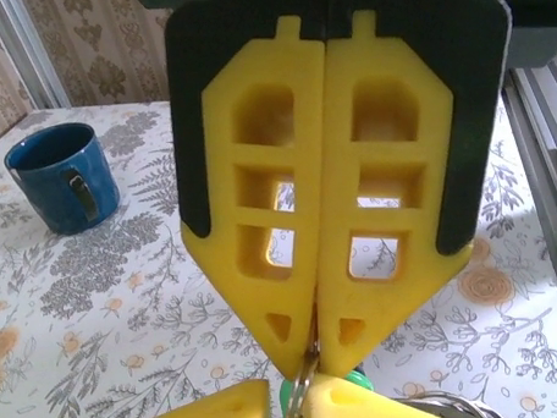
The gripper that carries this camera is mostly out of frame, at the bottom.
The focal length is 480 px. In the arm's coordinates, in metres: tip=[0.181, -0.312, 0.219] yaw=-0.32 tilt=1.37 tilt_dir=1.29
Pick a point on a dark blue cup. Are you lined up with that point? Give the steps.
Dark blue cup: pixel (60, 169)
Spot straight below the gripper: (286, 399)
Offset right in the image ≈ -0.226 m
Offset up in the image ≈ 0.325 m
Image right, in the arm's axes = (cos(yaw), sin(yaw)) = (cos(-0.32), sin(-0.32)) = (0.949, -0.315)
Image up, in the arm's axes = (-sin(yaw), cos(yaw)) = (0.315, 0.949)
Move = offset right × image right + offset up × image up = -0.226 × (0.949, -0.315) + 0.325 × (0.315, 0.949) = (-0.112, 0.380) m
Goal = tip + move = (0.181, -0.312) + (-0.112, 0.380) = (0.069, 0.068) m
Distance to move = √((-0.112)² + 0.380²) = 0.396 m
Lined up (within 0.02 m)? 0.396 ≥ 0.02, so no
